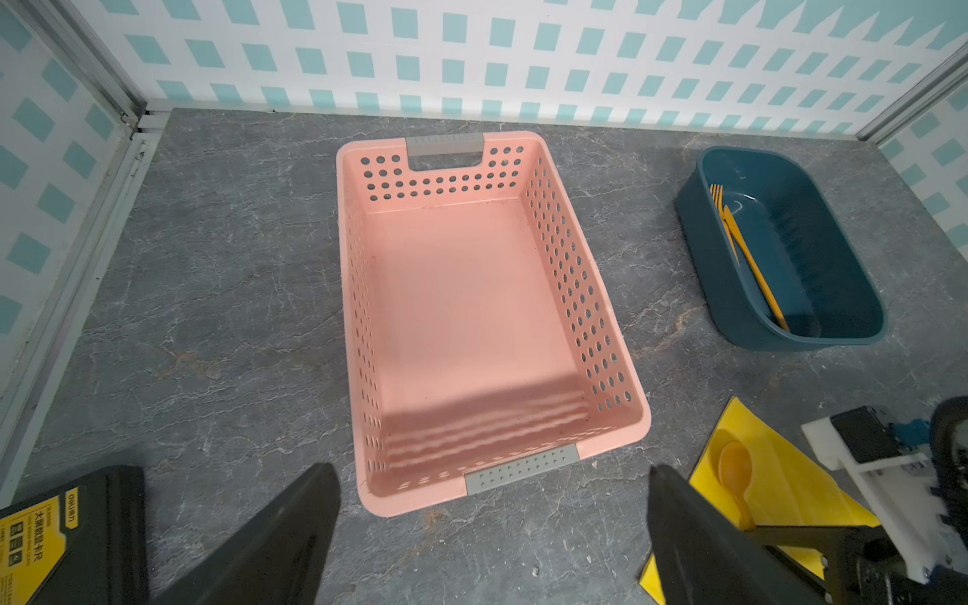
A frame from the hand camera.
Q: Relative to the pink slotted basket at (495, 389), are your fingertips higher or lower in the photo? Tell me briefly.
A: The fingertips are lower in the photo.
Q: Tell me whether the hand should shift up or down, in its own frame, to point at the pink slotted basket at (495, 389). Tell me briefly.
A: Shift down.
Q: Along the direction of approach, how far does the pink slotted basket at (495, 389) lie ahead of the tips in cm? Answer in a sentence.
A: The remaining forward travel before the fingers are even with the pink slotted basket at (495, 389) is 19.1 cm.
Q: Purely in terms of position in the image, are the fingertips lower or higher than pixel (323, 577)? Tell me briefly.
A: The fingertips are higher in the image.
